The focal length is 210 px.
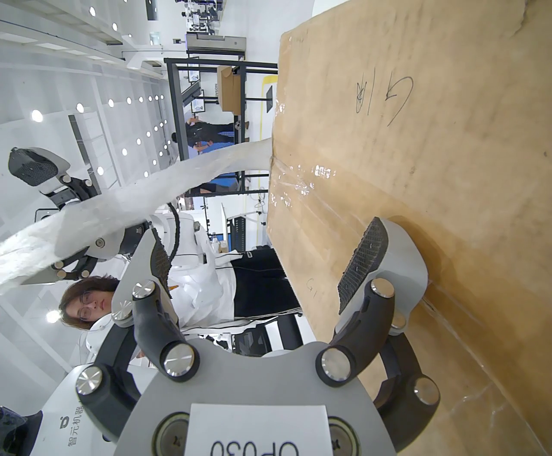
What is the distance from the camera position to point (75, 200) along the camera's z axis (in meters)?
0.226

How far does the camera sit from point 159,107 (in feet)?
18.778

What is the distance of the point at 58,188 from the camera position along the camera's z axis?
0.715ft

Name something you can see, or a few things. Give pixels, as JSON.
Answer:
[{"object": "brown cardboard box", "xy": [432, 208]}]

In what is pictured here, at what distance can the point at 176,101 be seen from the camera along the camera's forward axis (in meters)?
1.104

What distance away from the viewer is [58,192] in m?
0.216

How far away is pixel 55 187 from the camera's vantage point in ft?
0.690
